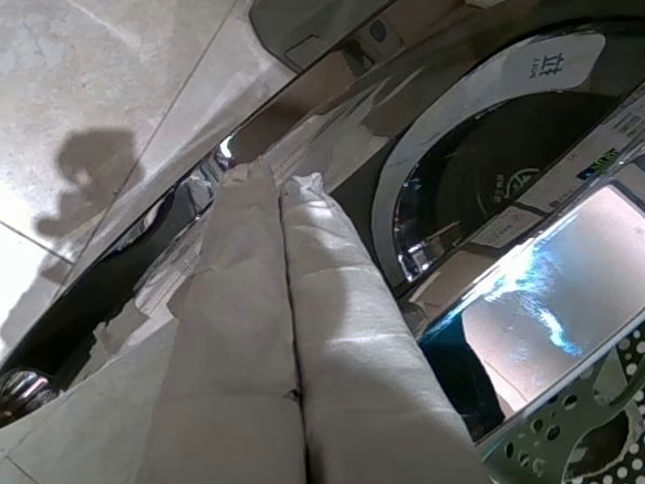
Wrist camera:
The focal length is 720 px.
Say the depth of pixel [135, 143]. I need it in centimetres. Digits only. 94.8
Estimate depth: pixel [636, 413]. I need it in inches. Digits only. 43.1
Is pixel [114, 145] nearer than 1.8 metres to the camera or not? Yes
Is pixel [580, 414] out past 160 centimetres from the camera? No
